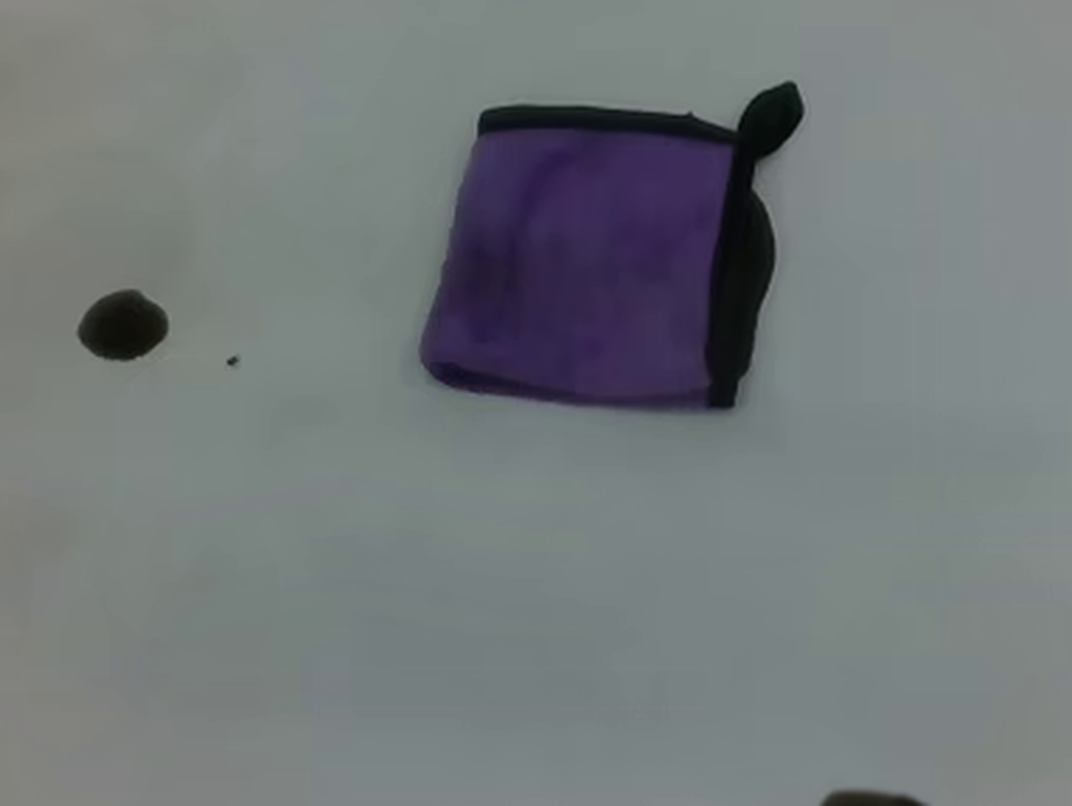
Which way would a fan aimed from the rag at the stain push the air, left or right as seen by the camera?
Left
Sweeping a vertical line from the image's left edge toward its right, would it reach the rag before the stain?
No
